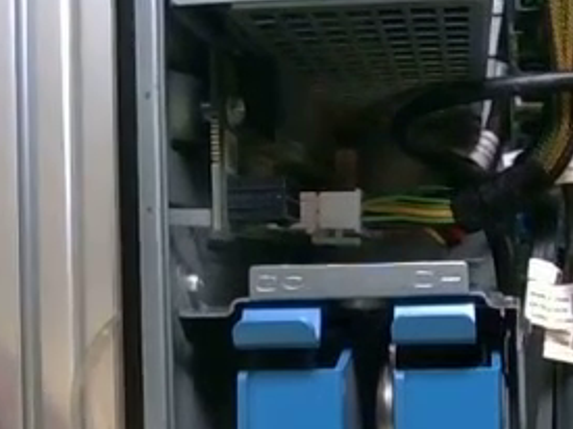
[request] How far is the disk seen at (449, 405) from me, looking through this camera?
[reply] 0.160 m
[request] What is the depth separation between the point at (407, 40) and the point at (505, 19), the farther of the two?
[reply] 0.100 m
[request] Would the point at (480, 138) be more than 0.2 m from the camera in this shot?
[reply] yes
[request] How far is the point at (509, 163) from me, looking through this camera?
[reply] 0.246 m
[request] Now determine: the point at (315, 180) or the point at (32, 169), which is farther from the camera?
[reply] the point at (32, 169)
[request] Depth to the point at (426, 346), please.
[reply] 0.163 m
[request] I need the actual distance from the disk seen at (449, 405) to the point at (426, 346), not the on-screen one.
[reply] 0.013 m
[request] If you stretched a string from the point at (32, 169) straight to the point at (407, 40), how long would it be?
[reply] 0.221 m
